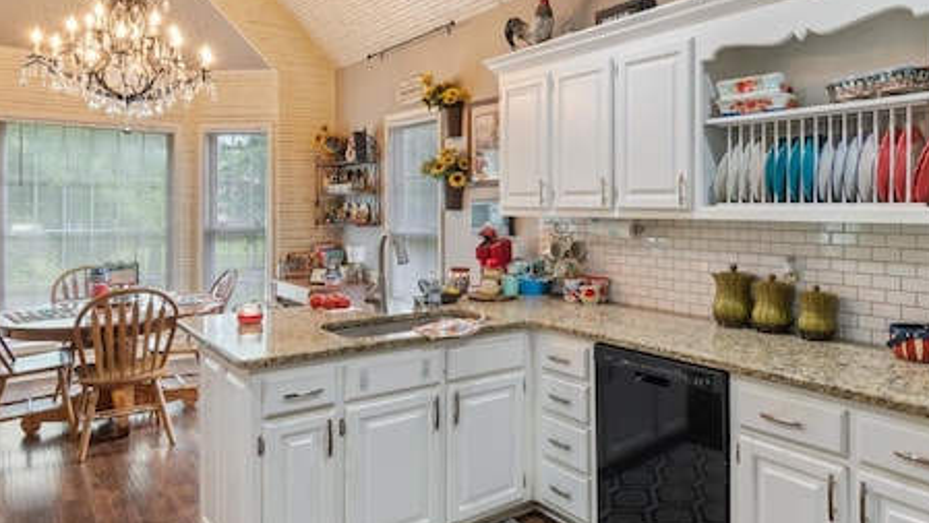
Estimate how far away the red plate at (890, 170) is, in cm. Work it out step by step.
Opposite edges: (889, 130), (887, 202)
Real size ≈ 24.9 cm
Apparent size = √((889 - 887)² + (202 - 130)²) = 72 px
Focal length ≈ 650 px
Distance = focal length · real size / apparent size = 650 · 24.9 / 72 = 224.8 cm
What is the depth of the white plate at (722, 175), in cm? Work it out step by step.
Opposite edges: (724, 153), (719, 202)
Real size ≈ 21.5 cm
Apparent size = √((724 - 719)² + (202 - 153)²) = 49 px
Distance = focal length · real size / apparent size = 650 · 21.5 / 49 = 285.2 cm
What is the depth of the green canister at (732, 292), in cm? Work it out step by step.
Opposite edges: (733, 263), (731, 328)
Real size ≈ 27.8 cm
Apparent size = √((733 - 731)² + (328 - 263)²) = 65 px
Distance = focal length · real size / apparent size = 650 · 27.8 / 65 = 278.0 cm
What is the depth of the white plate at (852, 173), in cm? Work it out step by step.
Opposite edges: (854, 136), (848, 202)
Real size ≈ 23.8 cm
Apparent size = √((854 - 848)² + (202 - 136)²) = 66 px
Distance = focal length · real size / apparent size = 650 · 23.8 / 66 = 234.4 cm
